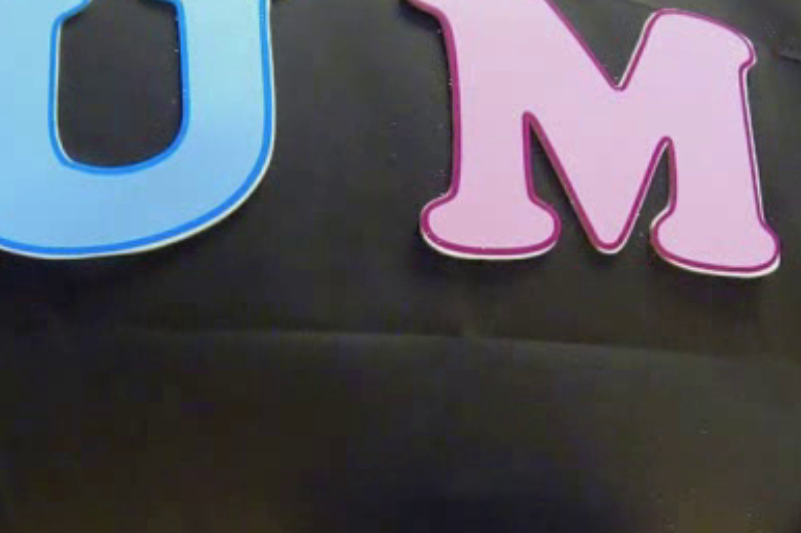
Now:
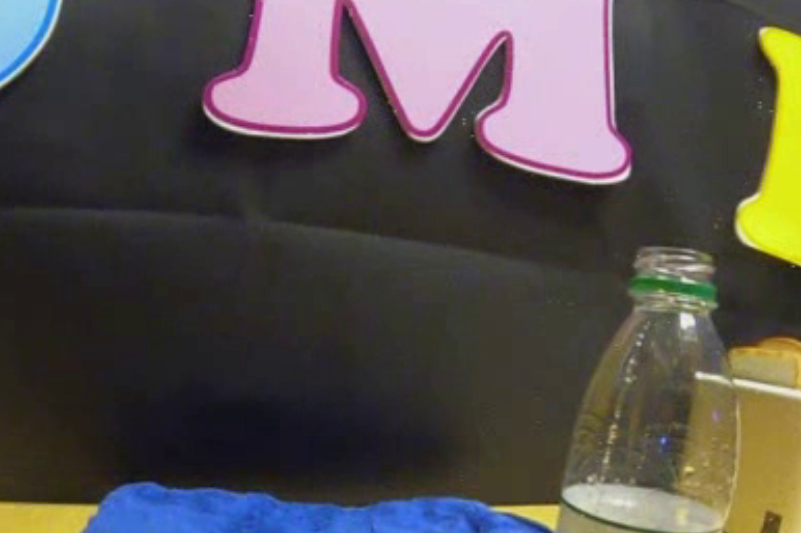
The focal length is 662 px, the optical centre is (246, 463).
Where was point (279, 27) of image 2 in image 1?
[477, 148]
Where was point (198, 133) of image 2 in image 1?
[417, 257]
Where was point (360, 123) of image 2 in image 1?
[556, 240]
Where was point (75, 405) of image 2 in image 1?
[312, 506]
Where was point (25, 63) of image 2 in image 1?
[253, 186]
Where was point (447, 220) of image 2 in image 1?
[632, 323]
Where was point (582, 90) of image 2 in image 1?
[734, 186]
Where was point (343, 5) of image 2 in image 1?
[528, 122]
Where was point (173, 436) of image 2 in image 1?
[401, 531]
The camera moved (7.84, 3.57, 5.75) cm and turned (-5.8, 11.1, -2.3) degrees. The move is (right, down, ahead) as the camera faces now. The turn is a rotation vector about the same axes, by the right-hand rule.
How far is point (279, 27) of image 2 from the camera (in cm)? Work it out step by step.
Same point in image 1: (477, 148)
Lens distortion: too large to triangulate
Estimated depth ≈ 36.1 cm
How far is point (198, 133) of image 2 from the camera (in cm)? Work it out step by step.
Same point in image 1: (417, 257)
Lens distortion: too large to triangulate
Estimated depth ≈ 39.6 cm
